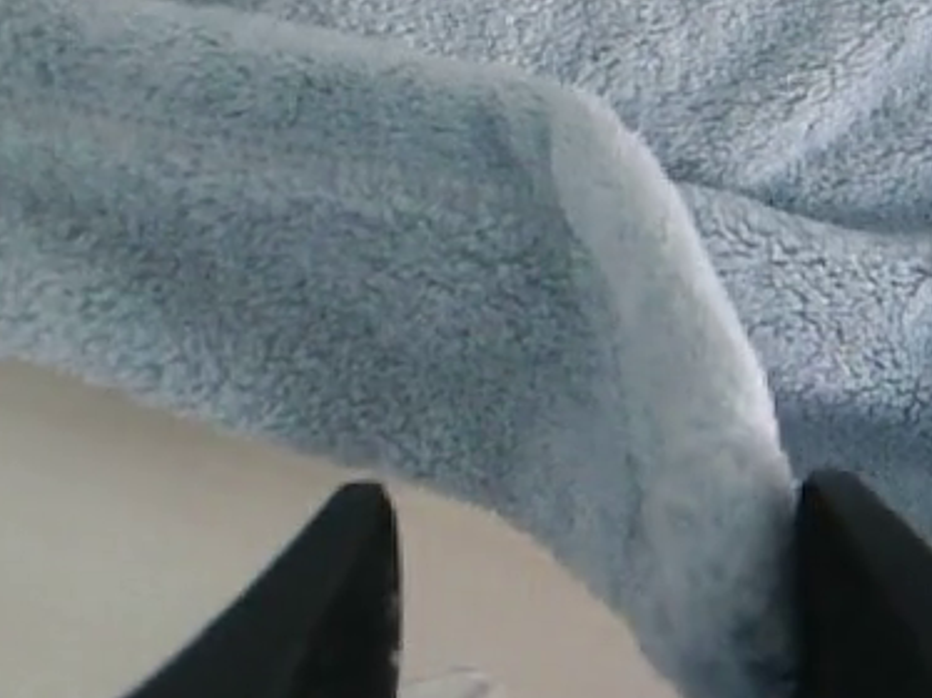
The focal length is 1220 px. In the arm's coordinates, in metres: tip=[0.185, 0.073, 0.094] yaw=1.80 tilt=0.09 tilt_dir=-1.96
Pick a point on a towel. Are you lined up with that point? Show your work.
Towel: pixel (791, 228)
Spot straight below the gripper: (628, 246)
Gap right in the picture ≈ 0.028 m
Gap up in the picture ≈ 0.006 m
Picture right, in the arm's axes = (cos(yaw), sin(yaw)) = (cos(1.80), sin(1.80)) = (-0.227, 0.974)
Picture up, in the arm's axes = (-sin(yaw), cos(yaw)) = (-0.974, -0.227)
Move = gap right · picture right + gap up · picture up = 0.028 · (-0.227, 0.974) + 0.006 · (-0.974, -0.227) = (-0.012, 0.026) m
Target = tip + move = (0.185, 0.073) + (-0.012, 0.026) = (0.173, 0.099) m
Distance to move = √((-0.012)² + 0.026²) = 0.029 m
Lined up (within 0.02 m)? 0.029 ≥ 0.02, so no
